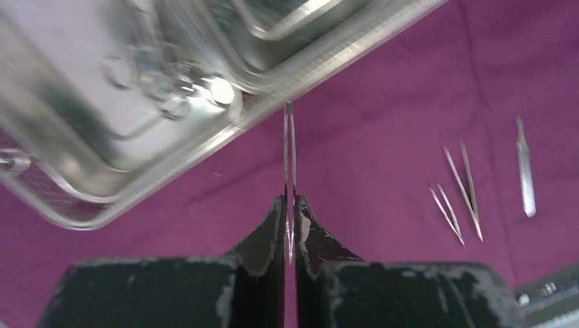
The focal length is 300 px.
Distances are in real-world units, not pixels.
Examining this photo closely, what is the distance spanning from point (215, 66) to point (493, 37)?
0.250m

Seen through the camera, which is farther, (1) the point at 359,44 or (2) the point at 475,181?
(2) the point at 475,181

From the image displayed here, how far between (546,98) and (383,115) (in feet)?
0.552

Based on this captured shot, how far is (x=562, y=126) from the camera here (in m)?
0.306

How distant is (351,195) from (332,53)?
0.513 feet

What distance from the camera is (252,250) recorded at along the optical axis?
0.081m

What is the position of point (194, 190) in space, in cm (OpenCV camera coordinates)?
(-9.9, 2.6, 29.4)

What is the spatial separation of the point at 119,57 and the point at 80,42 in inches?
1.18

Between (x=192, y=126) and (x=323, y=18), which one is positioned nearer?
(x=323, y=18)

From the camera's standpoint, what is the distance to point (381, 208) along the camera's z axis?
0.323 meters

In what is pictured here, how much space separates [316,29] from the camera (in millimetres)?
249

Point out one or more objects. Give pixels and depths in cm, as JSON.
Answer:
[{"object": "ringed instrument", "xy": [161, 89], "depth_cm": 25.1}]

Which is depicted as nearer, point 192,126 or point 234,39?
point 234,39

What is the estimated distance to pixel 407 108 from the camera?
283mm

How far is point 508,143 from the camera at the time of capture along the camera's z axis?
0.308 meters

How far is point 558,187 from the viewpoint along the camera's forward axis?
335 mm

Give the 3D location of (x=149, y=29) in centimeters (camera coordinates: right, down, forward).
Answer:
(-11.5, -10.7, 23.3)

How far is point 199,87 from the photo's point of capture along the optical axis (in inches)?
9.97
